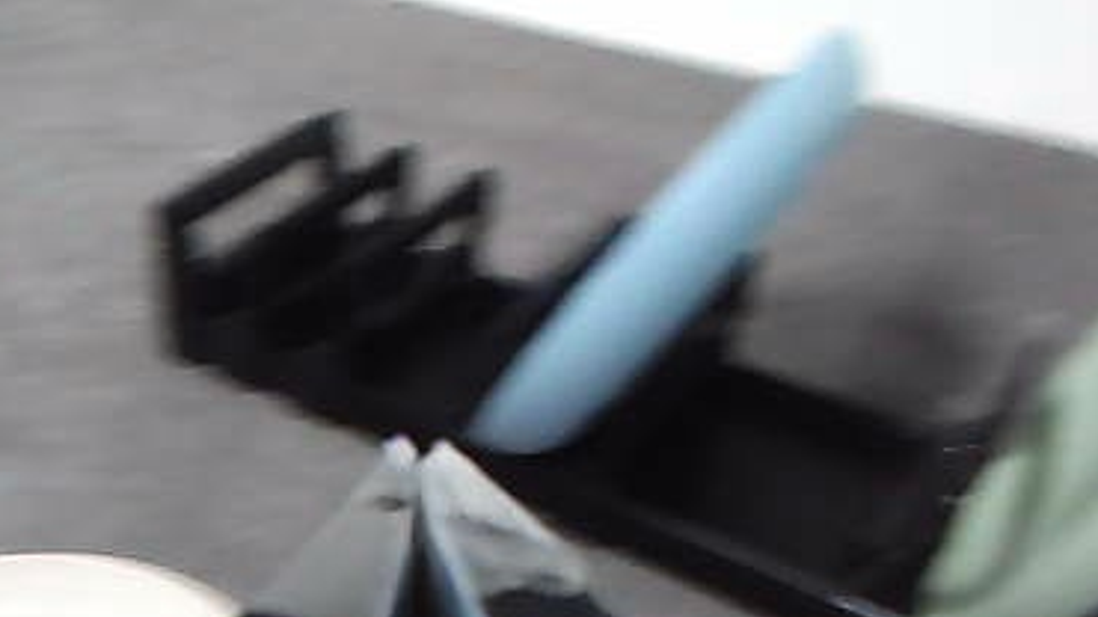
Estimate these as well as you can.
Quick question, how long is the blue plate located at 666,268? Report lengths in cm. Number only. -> 18.6
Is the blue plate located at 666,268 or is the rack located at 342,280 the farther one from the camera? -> rack
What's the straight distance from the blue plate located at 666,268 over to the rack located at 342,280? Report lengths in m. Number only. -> 0.164
